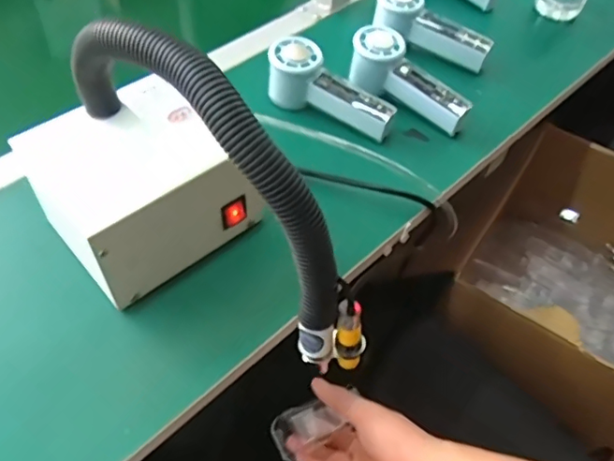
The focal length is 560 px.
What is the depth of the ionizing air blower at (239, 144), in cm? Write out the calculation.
Endpoints: (86, 26), (366, 346)
Real span ≈ 31.2 cm
Span in the image = √((366 − 86)² + (346 − 26)²) = 425 px
Distance = focal length × real span / span in the image = 560 × 31.2 / 425 = 41.1 cm
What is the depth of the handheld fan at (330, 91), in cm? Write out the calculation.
Endpoints: (269, 64), (396, 109)
Real span ≈ 14.7 cm
Span in the image = √((396 − 269)² + (109 − 64)²) = 135 px
Distance = focal length × real span / span in the image = 560 × 14.7 / 135 = 61.0 cm
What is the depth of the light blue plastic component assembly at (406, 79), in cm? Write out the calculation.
Endpoints: (352, 43), (472, 107)
Real span ≈ 15.2 cm
Span in the image = √((472 − 352)² + (107 − 43)²) = 136 px
Distance = focal length × real span / span in the image = 560 × 15.2 / 136 = 62.6 cm
